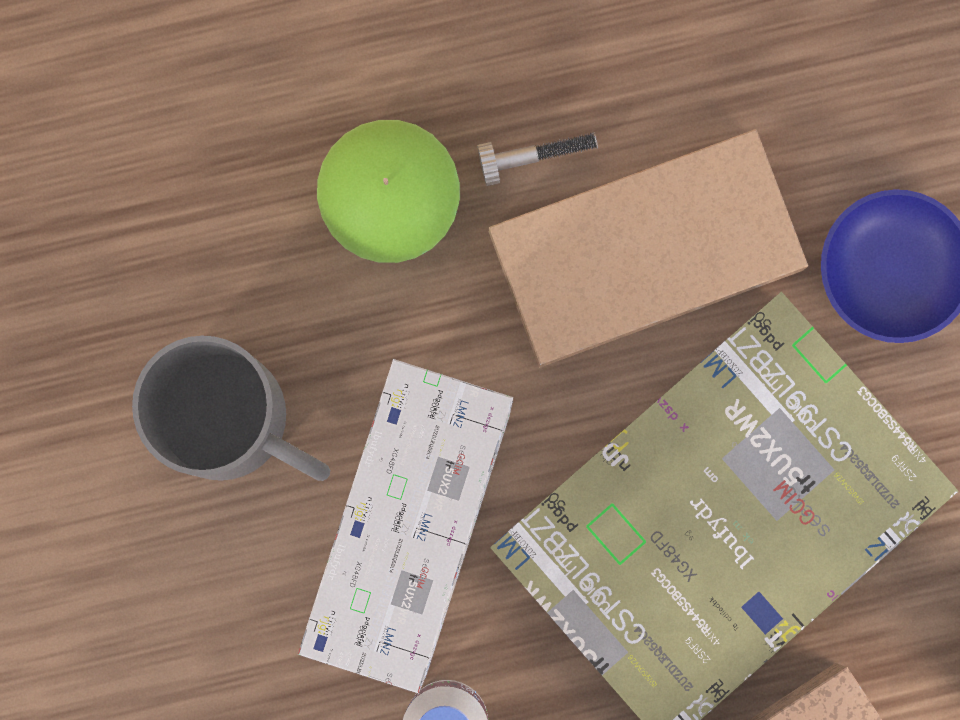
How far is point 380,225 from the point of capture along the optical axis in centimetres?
148.3

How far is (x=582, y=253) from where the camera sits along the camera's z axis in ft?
4.995

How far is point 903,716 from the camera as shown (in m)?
1.532

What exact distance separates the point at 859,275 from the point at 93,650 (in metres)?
0.480

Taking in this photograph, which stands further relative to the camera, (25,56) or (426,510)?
(25,56)

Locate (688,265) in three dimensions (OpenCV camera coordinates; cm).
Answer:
(11.6, -5.3, 152.2)

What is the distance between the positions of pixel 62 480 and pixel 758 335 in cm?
39.9

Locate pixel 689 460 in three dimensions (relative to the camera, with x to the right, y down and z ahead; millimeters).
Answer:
(116, 56, 1516)

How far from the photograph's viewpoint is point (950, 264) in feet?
5.054

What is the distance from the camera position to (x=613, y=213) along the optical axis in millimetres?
1524

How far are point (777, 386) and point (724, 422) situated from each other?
0.117 ft

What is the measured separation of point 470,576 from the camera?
153.8 cm

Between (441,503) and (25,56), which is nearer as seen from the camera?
(441,503)

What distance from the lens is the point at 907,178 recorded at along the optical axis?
61.14 inches

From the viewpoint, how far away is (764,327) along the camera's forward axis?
1521 millimetres

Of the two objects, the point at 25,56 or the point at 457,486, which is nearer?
the point at 457,486

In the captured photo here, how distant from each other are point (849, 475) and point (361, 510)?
1.034ft

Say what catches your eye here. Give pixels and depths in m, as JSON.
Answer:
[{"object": "bolt", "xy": [528, 155], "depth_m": 1.537}, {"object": "box", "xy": [647, 248], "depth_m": 1.523}]
